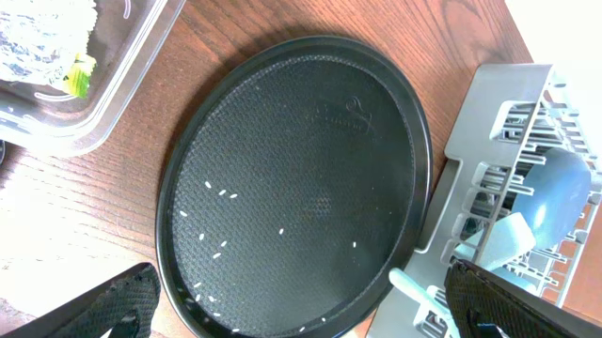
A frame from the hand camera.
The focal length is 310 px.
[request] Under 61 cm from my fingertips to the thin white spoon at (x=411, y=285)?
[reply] Yes
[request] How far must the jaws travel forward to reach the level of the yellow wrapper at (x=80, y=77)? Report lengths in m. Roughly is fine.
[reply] 0.12 m
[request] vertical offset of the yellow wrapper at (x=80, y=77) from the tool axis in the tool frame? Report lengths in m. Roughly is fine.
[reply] 0.04 m up
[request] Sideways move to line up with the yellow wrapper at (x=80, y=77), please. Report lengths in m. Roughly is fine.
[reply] 0.14 m to the left
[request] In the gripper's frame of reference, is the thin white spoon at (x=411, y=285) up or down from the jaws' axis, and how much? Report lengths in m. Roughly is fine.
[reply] 0.25 m down
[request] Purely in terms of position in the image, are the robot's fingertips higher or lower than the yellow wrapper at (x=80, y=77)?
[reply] Lower
